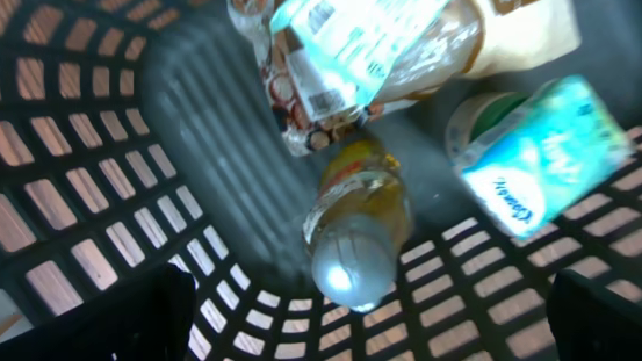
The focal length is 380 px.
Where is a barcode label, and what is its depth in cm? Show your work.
Location: (323, 11)
Edge pixels: (310, 26), (328, 4)
Size in the image = √((328 − 310)² + (26 − 4)²) = 28 px
Real size ≈ 1.6 cm
Distance from the camera = focal length × real size ÷ size in the image = 380 × 1.6 ÷ 28 = 21.7 cm
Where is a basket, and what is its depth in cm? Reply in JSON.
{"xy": [118, 51], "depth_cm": 23.9}
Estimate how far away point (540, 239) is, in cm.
22.7
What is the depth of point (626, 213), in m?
0.209
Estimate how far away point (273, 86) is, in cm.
26.6
